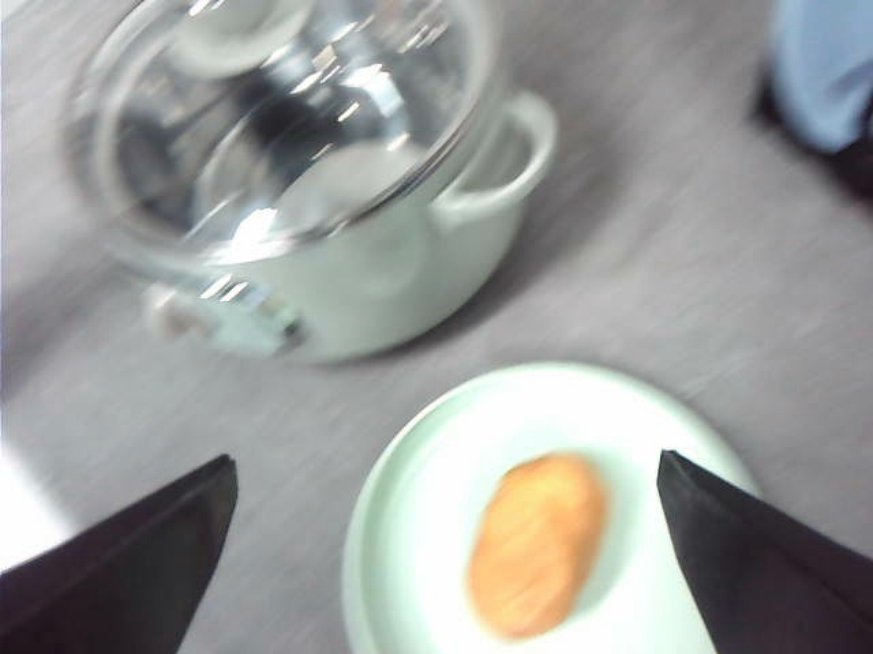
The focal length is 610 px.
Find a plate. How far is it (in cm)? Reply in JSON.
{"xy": [428, 487], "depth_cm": 34.2}
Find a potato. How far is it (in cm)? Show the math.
Location: (540, 530)
Edge pixels: (481, 526), (593, 563)
Span in the image = √((593 − 481)² + (563 − 526)²) = 118 px
True span ≈ 5.2 cm
Distance from the camera = focal length × true span ÷ span in the image = 610 × 5.2 ÷ 118 = 26.9 cm
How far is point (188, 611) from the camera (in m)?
0.100
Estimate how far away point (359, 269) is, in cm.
29.6
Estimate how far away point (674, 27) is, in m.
0.469
